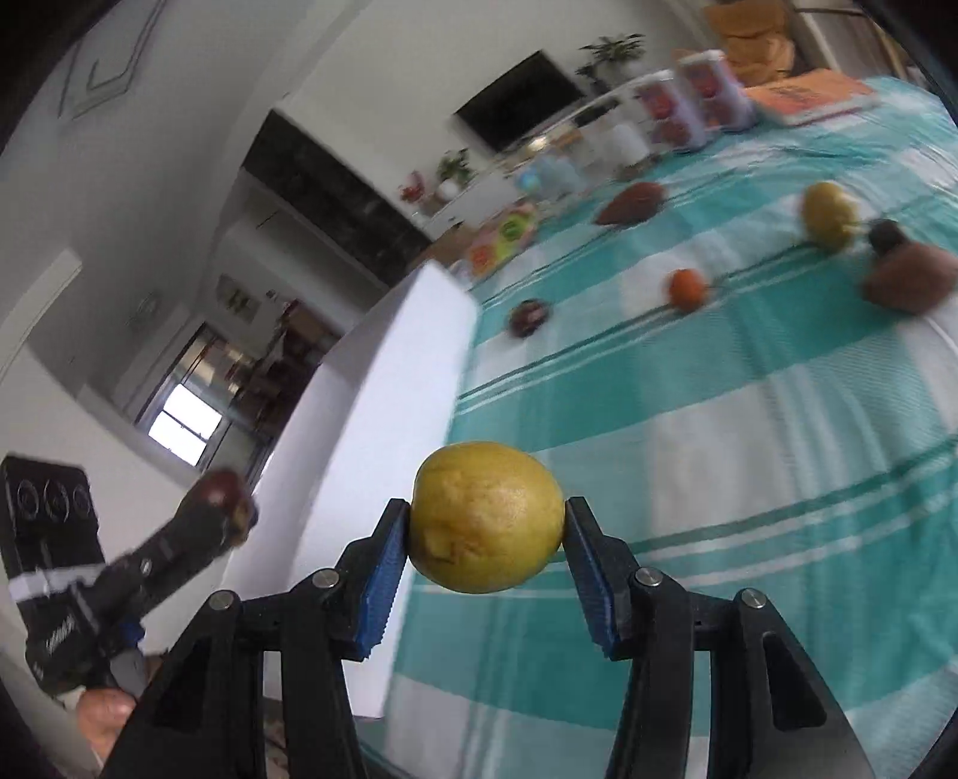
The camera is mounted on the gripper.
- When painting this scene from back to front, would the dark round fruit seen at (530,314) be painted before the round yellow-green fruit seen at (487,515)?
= yes
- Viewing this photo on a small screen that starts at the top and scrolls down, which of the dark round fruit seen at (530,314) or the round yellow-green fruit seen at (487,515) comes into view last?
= the round yellow-green fruit
